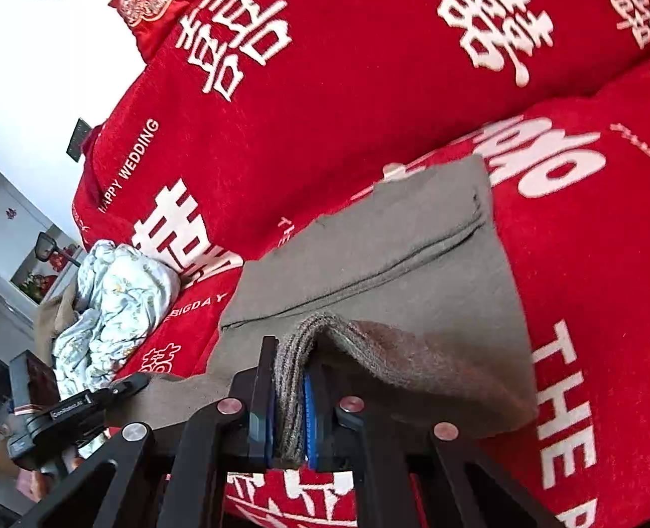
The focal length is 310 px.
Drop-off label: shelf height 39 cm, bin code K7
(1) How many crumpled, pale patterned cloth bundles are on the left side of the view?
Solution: Just one
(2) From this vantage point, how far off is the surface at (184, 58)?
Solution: ~0.496m.
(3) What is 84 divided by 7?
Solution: It's 12
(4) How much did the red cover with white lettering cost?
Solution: Can't tell from the photo
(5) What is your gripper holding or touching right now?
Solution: The gripper is pinching a fold of a grey-brown knit garment.
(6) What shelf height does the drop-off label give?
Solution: The label gives a shelf height of 39 cm.
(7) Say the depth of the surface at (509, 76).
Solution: ~0.339m.
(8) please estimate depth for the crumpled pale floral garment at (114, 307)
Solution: ~0.735m.
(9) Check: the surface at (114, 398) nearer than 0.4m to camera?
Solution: Yes.
